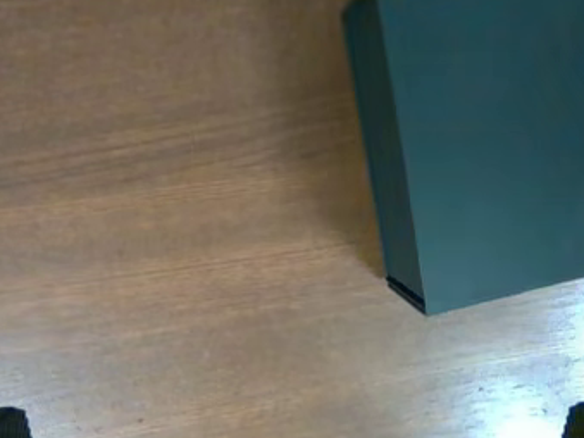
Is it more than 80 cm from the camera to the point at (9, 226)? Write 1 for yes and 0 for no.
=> 0
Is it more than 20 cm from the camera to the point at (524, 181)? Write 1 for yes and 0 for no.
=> 1
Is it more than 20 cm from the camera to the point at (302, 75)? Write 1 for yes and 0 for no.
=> 1
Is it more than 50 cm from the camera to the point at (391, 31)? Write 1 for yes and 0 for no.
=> 0
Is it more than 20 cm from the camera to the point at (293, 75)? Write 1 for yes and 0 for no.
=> 1
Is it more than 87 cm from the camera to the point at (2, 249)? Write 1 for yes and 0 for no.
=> 0
